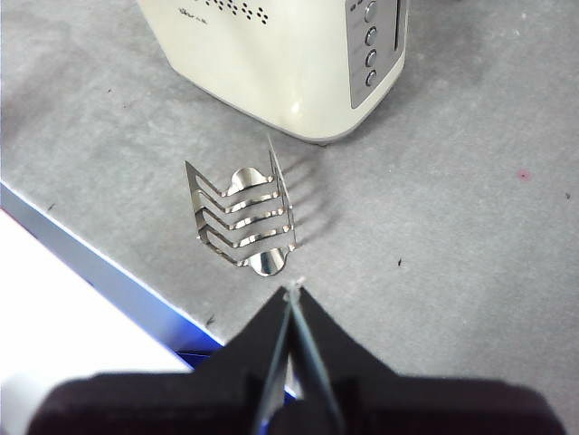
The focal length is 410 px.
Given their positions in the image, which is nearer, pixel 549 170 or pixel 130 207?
pixel 549 170

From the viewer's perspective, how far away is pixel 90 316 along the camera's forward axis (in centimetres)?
35.3

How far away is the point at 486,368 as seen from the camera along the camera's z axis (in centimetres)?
28.8

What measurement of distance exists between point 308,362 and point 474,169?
318 mm

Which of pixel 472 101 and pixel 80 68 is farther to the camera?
pixel 80 68

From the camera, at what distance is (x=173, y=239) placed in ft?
1.237

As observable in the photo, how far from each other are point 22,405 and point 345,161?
341 millimetres

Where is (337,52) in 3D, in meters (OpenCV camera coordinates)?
(0.030, -0.119, 0.298)

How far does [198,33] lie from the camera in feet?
1.134

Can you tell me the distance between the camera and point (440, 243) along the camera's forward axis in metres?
0.336

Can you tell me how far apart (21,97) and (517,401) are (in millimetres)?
609

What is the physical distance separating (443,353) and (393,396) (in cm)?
27.0

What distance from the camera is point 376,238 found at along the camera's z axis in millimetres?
347

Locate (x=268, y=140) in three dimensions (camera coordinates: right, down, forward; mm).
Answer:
(-29, -78, 415)

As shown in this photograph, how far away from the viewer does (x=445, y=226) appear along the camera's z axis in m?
0.342

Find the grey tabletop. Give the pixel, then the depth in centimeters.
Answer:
(471, 236), 33.4 centimeters

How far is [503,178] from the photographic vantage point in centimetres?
35.4

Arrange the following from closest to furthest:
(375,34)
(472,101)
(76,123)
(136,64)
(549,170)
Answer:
(375,34)
(549,170)
(472,101)
(76,123)
(136,64)
